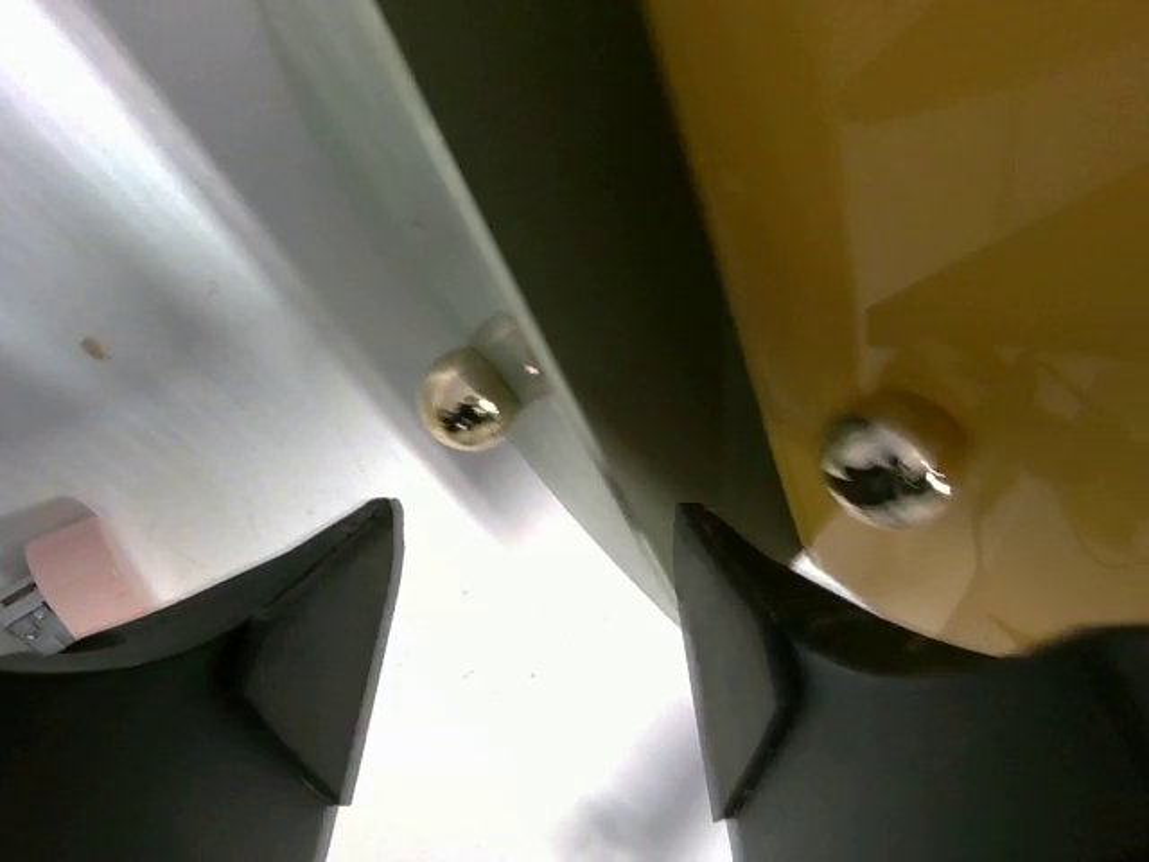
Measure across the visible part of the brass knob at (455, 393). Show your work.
Physical span ≈ 2.2 cm
Edge pixels: (430, 368), (501, 439)
Apparent span = √((501 − 430)² + (439 − 368)²) = 100 px
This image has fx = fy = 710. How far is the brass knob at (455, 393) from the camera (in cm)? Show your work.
Depth = focal length × physical span / apparent span = 710 × 2.2 / 100 = 15.6 cm
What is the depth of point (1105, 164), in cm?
6.5
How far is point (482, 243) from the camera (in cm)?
10.0
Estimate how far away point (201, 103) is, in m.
0.153
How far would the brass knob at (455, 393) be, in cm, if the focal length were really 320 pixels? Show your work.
Depth = focal length × physical span / apparent span = 320 × 2.2 / 100 = 7.0 cm
